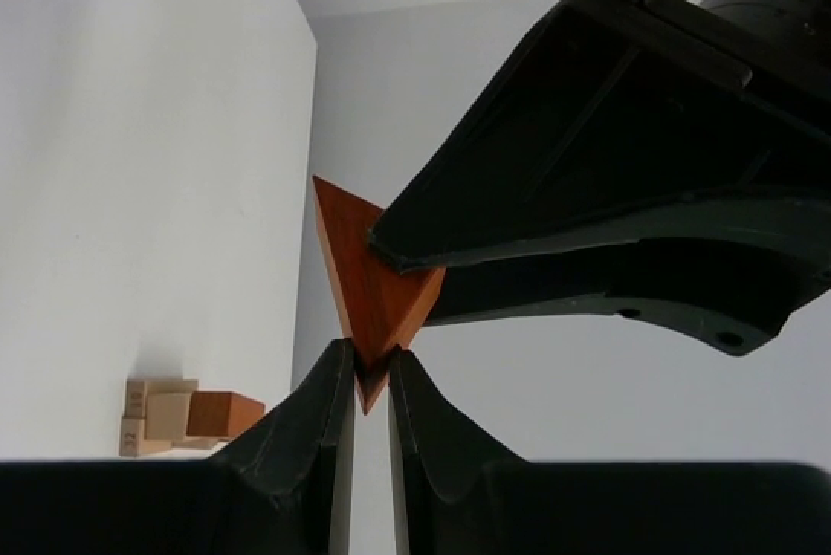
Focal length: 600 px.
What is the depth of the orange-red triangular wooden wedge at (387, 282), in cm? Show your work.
Physical size ≈ 2.7 cm
Edge pixels: (335, 296), (442, 269)
Size in pixels = √((442 − 335)² + (296 − 269)²) = 110 px
Distance = focal length × physical size ÷ size in pixels = 600 × 2.7 ÷ 110 = 14.7 cm
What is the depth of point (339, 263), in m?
0.145
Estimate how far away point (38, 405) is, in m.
0.325
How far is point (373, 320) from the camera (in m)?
0.138
